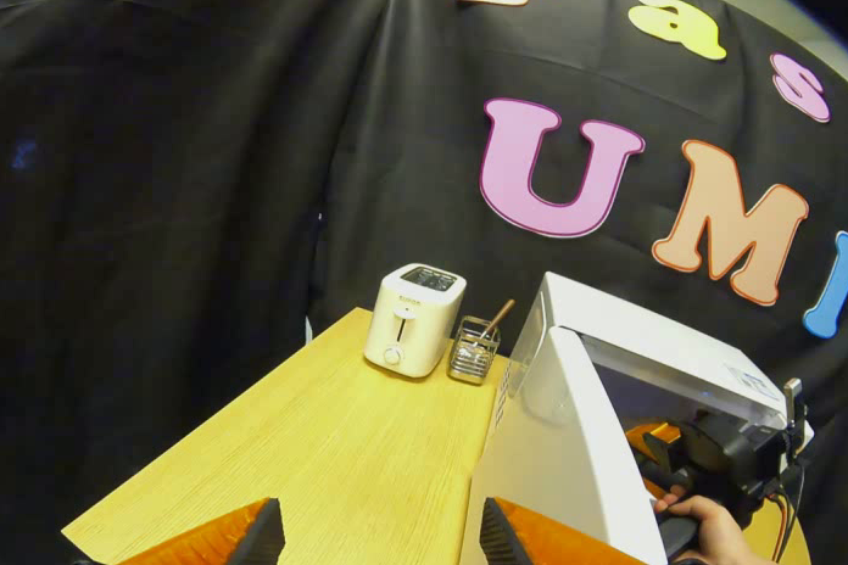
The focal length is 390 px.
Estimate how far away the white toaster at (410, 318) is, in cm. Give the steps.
Actual size: about 12.9 cm
Edge pixels: (374, 307), (450, 331)
Size in the image = sqrt((450 - 374)^2 + (331 - 307)^2) = 80 px
Depth = focal length * actual size / size in the image = 390 * 12.9 / 80 = 62.9 cm
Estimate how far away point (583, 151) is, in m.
0.616
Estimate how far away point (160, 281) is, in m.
0.515
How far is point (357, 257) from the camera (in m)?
0.861
